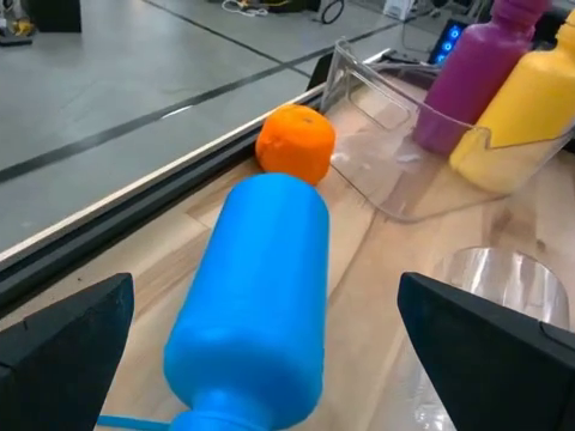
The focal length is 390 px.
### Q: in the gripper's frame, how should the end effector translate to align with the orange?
Right by 4.1 cm / up by 0.8 cm.

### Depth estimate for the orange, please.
33.5 cm.

